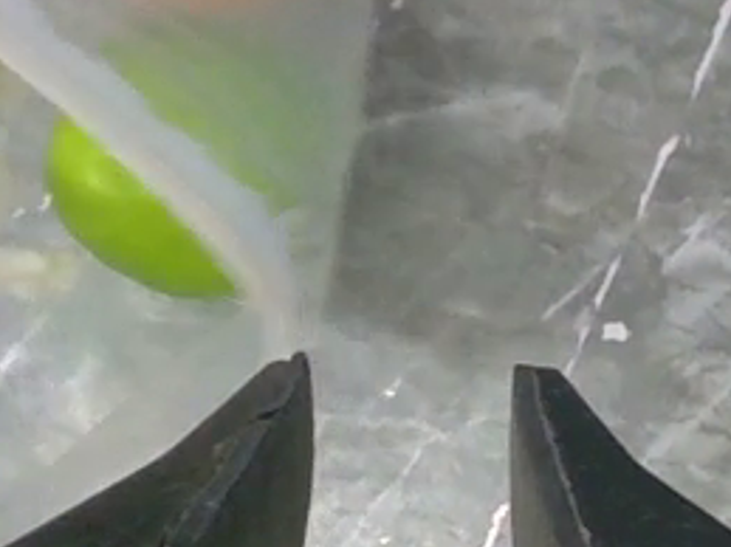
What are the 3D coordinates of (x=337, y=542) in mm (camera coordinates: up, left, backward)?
(-89, 9, -410)

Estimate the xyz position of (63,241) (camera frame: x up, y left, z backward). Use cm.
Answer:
(1.2, 10.6, -44.4)

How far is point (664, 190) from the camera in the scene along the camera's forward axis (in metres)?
0.373

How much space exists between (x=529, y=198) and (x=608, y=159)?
0.028 metres

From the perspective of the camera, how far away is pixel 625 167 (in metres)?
0.377

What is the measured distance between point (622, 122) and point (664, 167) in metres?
0.019

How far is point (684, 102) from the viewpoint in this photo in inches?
14.57

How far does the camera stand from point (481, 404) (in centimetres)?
39.3

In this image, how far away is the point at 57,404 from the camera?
44.5cm

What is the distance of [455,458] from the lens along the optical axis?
396 mm

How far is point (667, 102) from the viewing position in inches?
14.64

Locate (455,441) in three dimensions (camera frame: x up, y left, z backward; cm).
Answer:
(-5.4, -3.0, -39.6)

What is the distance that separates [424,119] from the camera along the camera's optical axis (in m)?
0.398

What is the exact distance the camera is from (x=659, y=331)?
37.3 cm
